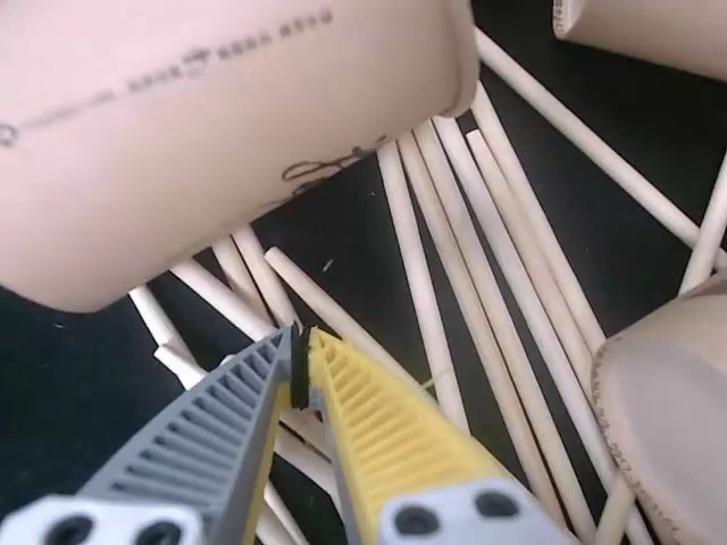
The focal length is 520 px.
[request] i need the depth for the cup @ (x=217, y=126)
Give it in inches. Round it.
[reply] Its depth is about 3 in.
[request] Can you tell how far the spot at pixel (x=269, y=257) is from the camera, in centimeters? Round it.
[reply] Somewhere near 14 cm.
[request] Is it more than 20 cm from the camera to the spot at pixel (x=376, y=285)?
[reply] no
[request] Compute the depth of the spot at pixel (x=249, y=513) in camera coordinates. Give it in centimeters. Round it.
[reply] Its depth is about 9 cm.
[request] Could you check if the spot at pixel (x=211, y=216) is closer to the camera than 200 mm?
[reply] yes
